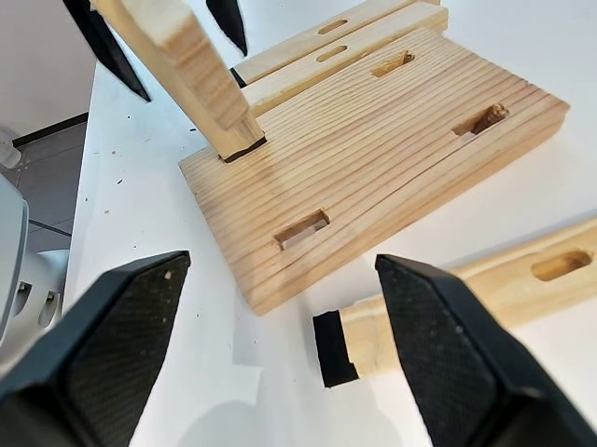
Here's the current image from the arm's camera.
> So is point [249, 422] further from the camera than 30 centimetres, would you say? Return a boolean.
false
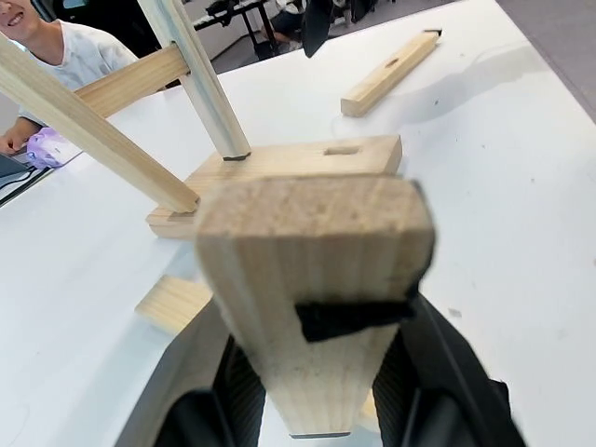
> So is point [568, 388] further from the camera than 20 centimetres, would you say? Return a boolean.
false
